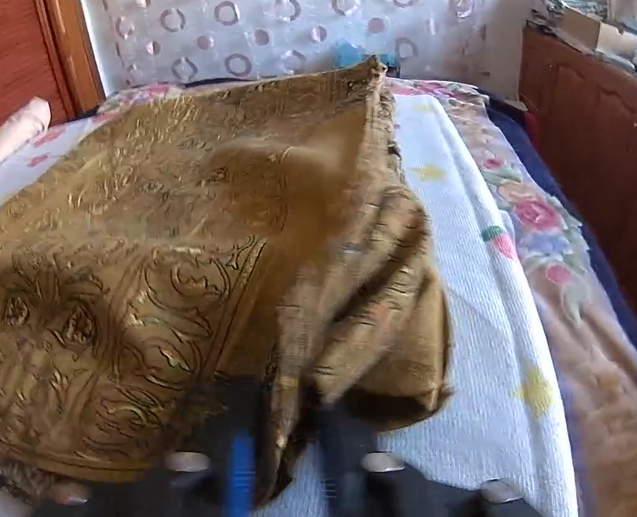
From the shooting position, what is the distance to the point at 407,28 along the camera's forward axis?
65.00 inches

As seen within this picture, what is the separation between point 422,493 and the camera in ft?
0.204

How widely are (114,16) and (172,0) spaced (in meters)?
0.366

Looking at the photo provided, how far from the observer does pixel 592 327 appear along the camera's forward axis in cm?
48.0

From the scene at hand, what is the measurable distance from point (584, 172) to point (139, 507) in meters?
1.568

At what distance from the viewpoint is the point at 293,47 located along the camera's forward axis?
179.7 cm

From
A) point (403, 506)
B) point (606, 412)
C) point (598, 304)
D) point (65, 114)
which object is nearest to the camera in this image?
point (403, 506)

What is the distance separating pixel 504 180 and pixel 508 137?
0.276 meters

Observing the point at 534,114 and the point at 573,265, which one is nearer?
the point at 573,265

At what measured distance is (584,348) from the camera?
0.455 meters

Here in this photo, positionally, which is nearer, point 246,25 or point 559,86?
point 559,86

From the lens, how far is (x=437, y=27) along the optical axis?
1.609 meters

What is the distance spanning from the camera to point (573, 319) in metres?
0.496

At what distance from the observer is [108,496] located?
0.189ft

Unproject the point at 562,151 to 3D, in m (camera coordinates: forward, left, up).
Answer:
(1.353, -1.012, 0.457)

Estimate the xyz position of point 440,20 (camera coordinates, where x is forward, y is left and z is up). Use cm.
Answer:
(158.0, -60.9, 115.6)

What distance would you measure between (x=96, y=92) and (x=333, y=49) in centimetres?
137.7

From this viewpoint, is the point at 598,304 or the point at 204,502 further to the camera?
the point at 598,304

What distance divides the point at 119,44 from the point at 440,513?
243.1 cm

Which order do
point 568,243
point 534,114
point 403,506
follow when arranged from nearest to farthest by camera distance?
point 403,506, point 568,243, point 534,114

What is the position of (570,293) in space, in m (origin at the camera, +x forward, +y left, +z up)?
(0.534, -0.406, -0.047)

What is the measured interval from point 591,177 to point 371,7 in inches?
49.31

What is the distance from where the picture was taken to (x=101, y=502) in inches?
2.19
